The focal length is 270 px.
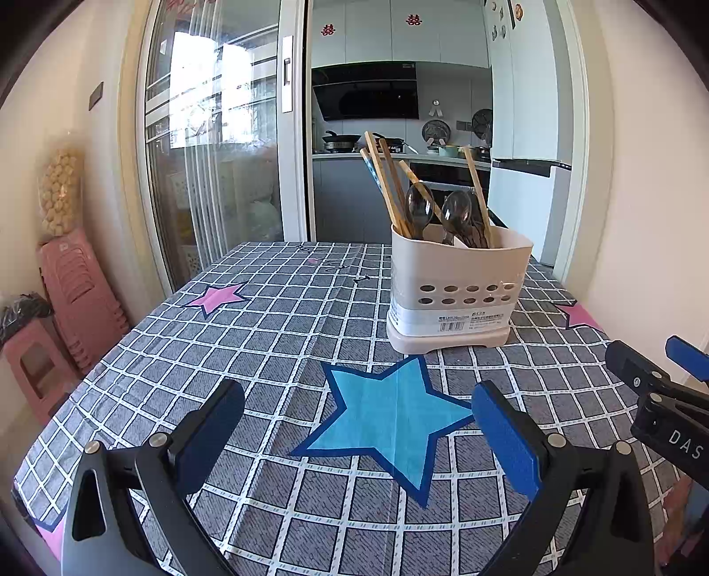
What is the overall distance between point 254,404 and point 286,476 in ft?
0.273

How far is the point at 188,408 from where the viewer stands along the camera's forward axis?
0.726ft

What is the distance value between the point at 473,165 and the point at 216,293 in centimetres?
44.5

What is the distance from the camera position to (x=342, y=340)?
32.1 cm

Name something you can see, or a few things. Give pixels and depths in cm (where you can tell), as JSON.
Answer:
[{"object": "glass sliding door", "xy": [213, 154]}, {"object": "cream utensil holder", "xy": [457, 292], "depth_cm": 26.3}]

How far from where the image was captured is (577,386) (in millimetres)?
229

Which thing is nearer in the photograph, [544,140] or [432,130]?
[544,140]

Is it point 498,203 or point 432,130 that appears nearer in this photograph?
point 498,203

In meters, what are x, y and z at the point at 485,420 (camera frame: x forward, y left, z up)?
(0.090, -0.049, -0.045)

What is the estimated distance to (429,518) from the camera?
142 mm

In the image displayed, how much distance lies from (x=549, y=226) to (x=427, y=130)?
1.919 meters

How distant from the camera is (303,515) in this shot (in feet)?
0.479

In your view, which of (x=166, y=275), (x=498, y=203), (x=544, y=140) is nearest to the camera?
(x=544, y=140)

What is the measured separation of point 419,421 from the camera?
220 millimetres

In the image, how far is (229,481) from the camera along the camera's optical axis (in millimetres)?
163

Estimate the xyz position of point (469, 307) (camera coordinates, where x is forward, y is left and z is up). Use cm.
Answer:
(27.4, -11.9, -0.5)

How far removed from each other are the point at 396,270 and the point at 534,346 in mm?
208

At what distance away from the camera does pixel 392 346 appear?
0.309m
